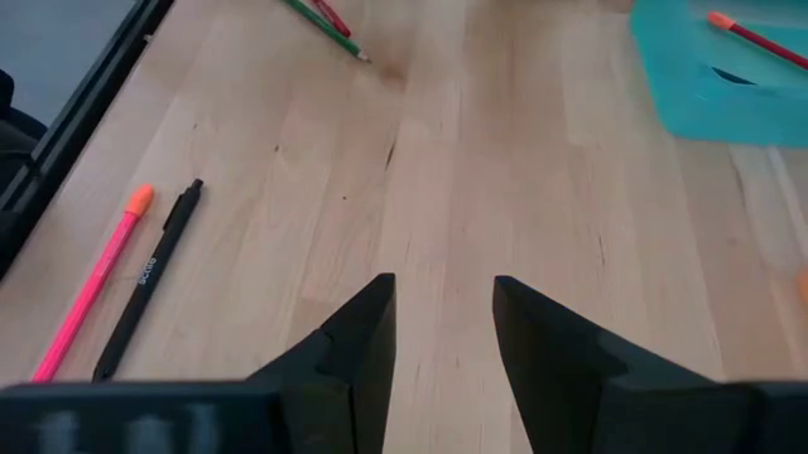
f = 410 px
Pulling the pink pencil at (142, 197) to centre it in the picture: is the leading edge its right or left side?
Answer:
right
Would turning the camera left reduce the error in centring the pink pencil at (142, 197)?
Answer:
yes
